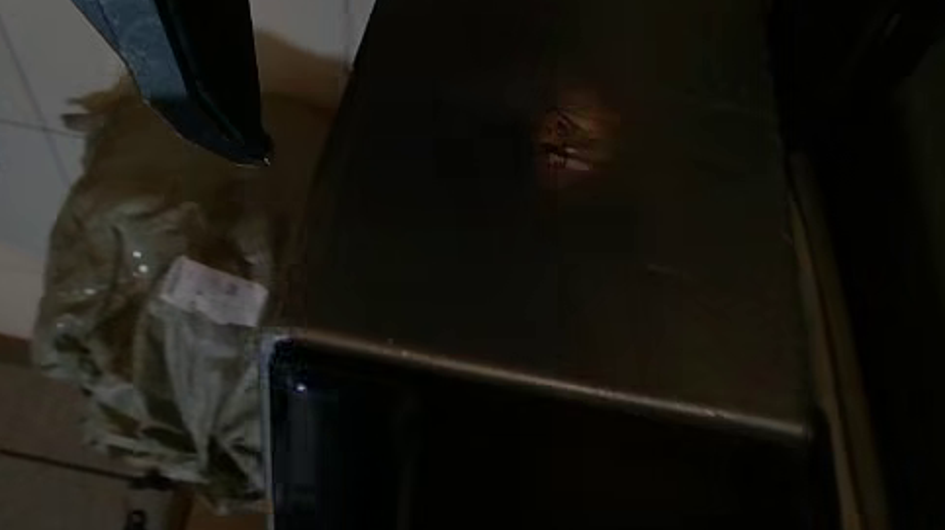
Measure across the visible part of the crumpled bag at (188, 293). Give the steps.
Physical size ≈ 27.0 cm
Endpoints: (44, 288), (267, 297)
Apparent size = √((267 - 44)² + (297 - 288)²) = 223 px
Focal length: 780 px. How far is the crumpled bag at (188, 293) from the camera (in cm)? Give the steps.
Distance from the camera = focal length × physical size / apparent size = 780 × 27.0 / 223 = 94.4 cm
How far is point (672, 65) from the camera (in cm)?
8.1
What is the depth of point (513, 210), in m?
0.069
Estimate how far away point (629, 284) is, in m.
0.066
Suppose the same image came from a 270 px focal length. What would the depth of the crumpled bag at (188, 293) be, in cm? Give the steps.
Distance from the camera = focal length × physical size / apparent size = 270 × 27.0 / 223 = 32.7 cm
